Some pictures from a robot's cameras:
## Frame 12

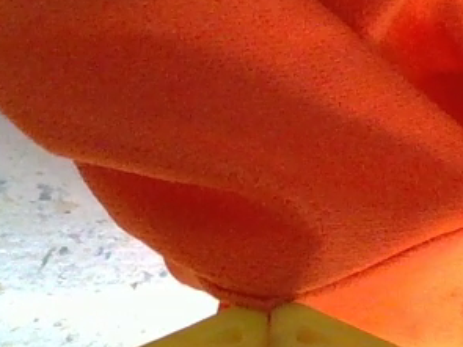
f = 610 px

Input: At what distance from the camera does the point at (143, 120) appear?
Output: It's 0.119 meters away.
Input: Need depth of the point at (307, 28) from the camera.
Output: Roughly 0.124 meters.
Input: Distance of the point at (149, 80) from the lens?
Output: I'd estimate 0.119 meters.
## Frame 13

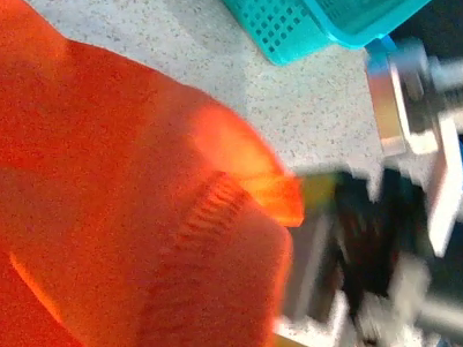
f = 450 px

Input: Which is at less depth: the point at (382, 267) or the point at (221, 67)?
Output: The closer one is the point at (382, 267).
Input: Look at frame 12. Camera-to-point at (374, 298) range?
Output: Around 0.149 meters.
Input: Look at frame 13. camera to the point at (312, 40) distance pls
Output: Roughly 0.402 meters.
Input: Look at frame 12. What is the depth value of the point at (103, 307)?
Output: Looks like 0.165 meters.
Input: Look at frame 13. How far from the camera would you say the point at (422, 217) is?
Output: The camera is 0.179 meters from the point at (422, 217).
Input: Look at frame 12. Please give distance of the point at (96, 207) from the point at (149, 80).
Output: ~0.048 meters
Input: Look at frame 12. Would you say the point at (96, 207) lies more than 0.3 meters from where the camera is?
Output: No.
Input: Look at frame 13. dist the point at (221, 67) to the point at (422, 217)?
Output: Straight line: 0.299 meters.
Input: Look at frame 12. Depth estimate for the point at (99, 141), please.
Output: Maybe 0.118 meters.
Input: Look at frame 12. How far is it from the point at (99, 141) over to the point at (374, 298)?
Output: About 0.076 meters apart.
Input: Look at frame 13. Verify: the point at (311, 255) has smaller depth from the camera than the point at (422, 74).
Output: No.
